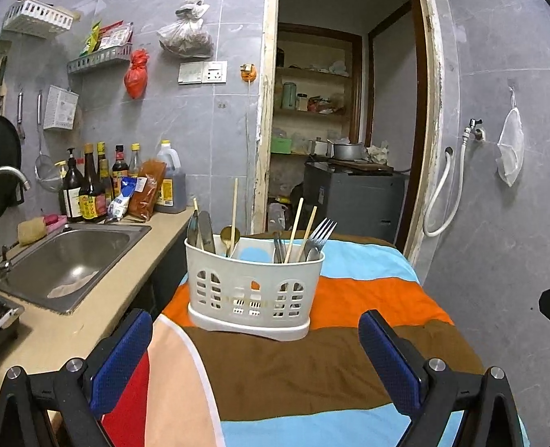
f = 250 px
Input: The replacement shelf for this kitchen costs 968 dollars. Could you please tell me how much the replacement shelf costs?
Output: The replacement shelf costs 968 dollars.
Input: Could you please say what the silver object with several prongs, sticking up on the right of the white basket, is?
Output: It is a metal fork.
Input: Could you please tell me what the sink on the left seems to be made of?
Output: The sink seems to be made of stainless steel.
Input: what is distance of the spot at (x=67, y=147) to the camera
Report lengths in centimeters.
Output: 68.1
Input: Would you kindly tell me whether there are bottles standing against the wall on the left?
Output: Yes, there are.
Input: the sink at (x=72, y=258) vs the striped cloth at (x=301, y=368), which is further away
Output: sink
